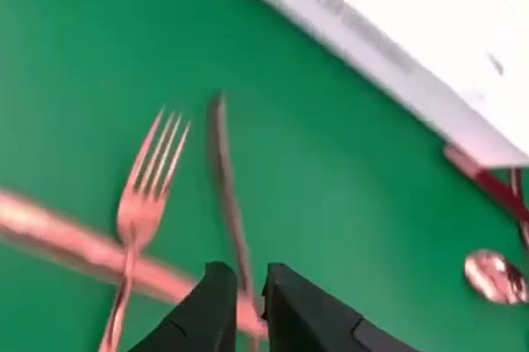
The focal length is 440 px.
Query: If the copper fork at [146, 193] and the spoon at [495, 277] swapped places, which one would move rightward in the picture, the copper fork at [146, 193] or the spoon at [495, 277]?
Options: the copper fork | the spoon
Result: the copper fork
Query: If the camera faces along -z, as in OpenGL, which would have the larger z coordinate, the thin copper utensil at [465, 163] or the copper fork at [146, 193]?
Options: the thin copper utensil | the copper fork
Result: the copper fork
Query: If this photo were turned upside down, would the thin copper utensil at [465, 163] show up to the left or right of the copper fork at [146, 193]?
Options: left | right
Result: left
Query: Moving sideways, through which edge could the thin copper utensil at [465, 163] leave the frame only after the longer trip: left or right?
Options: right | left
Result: left
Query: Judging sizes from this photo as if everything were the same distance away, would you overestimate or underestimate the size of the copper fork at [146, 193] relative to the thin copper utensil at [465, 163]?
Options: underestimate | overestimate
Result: overestimate
